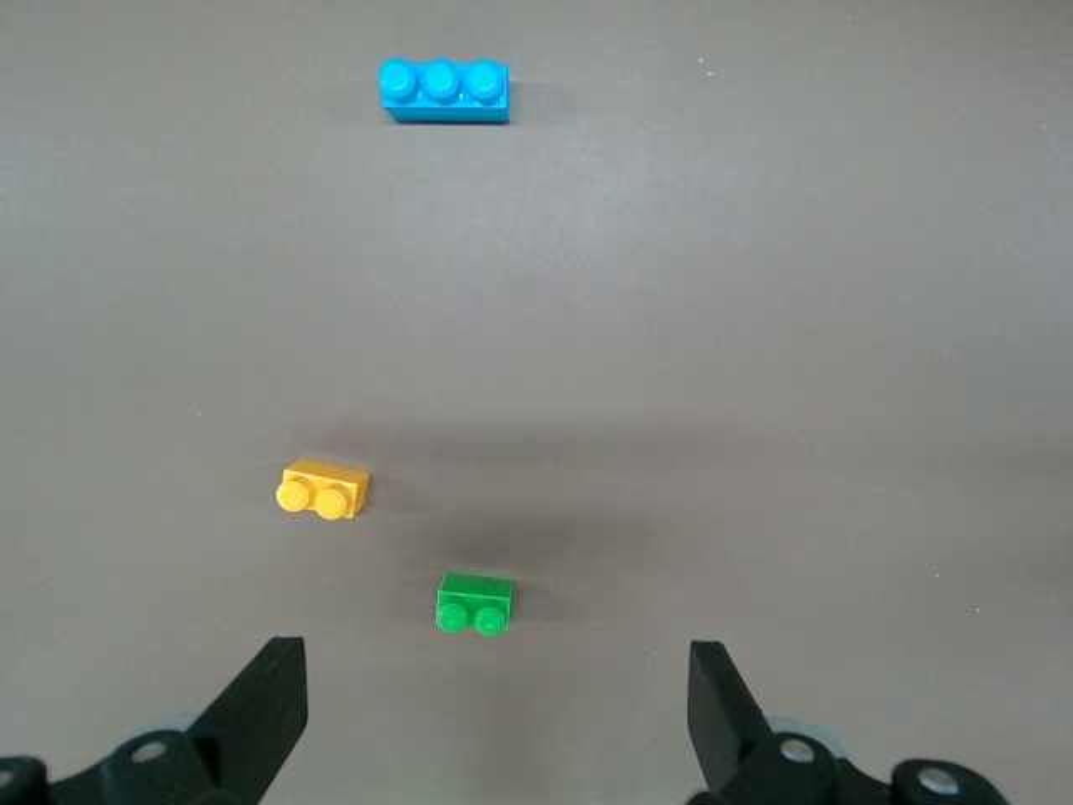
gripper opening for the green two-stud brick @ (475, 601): 6.3 cm
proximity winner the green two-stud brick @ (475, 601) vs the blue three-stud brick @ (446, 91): the blue three-stud brick
